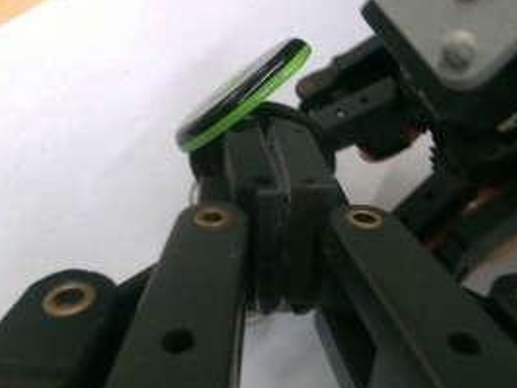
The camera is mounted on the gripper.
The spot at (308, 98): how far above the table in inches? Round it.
3 in.
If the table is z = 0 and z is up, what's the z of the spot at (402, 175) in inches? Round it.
0 in.
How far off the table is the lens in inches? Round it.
8 in.
